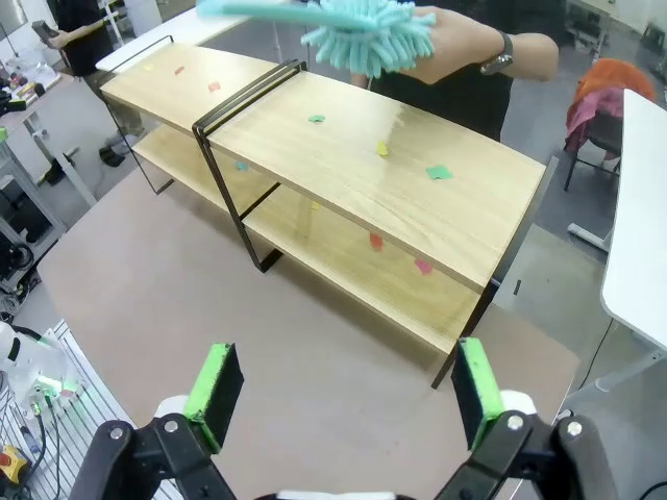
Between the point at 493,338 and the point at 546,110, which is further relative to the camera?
the point at 546,110

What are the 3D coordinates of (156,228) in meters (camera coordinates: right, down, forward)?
(-0.426, -0.071, 0.838)

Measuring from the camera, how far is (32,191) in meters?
1.620

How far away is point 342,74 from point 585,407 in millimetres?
2608

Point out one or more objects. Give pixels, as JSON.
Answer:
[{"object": "duster", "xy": [366, 38]}]

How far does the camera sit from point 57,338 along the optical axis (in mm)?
850

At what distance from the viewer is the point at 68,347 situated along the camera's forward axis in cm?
83.4

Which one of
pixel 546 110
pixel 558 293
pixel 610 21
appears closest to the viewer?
pixel 558 293

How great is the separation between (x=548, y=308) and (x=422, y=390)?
1149mm

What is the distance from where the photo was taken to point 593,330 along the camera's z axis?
52.53 inches

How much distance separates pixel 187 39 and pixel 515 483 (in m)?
1.958

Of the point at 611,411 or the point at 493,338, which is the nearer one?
the point at 493,338

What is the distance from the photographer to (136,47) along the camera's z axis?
152.0 centimetres

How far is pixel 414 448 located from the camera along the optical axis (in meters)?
0.537

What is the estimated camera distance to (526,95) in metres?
2.423

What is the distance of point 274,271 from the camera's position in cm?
74.4

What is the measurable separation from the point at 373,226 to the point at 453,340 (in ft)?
0.695

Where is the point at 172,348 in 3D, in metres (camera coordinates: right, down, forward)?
(-0.311, 0.176, 0.669)
